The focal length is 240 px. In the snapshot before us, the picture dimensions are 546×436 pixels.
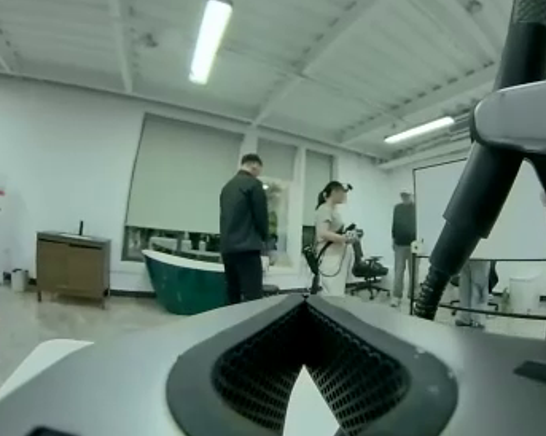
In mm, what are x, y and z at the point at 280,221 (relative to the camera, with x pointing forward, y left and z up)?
(3974, -129, -68)

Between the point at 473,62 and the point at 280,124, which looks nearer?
the point at 473,62

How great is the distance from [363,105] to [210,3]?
252.5 cm

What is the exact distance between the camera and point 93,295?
7.502 ft

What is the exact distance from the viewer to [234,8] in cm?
159.4

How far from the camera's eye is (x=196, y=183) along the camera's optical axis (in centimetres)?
343.5

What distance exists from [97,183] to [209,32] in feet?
8.040

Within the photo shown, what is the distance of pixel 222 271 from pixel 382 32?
118.24 inches

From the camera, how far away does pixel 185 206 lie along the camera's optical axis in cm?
337.9

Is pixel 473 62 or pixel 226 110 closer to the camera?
pixel 473 62

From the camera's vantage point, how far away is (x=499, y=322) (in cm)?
213.9

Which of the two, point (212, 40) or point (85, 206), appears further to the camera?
point (85, 206)

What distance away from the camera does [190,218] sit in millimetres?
3418

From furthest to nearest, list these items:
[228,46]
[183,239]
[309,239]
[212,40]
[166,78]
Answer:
[309,239] → [183,239] → [166,78] → [228,46] → [212,40]

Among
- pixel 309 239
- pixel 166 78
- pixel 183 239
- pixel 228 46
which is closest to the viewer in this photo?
pixel 228 46

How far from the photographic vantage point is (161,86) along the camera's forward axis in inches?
113.48

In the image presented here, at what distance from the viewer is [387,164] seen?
14.676ft

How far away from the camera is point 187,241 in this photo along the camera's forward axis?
3418mm

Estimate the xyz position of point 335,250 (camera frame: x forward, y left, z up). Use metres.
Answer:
(2.265, -0.589, -0.323)

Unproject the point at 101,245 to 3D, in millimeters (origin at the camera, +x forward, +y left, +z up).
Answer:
(2331, 1815, -340)

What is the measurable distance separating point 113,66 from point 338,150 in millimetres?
3878

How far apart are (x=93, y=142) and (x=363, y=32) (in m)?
3.526

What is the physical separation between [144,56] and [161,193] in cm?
177.3
